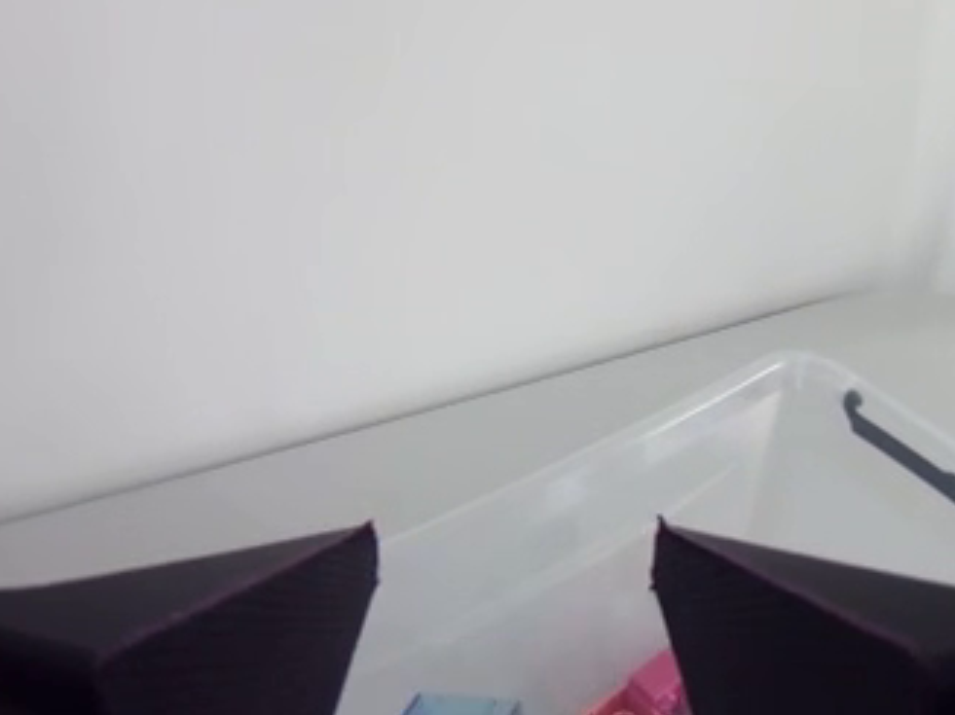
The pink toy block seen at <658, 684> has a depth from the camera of 29.4 cm.
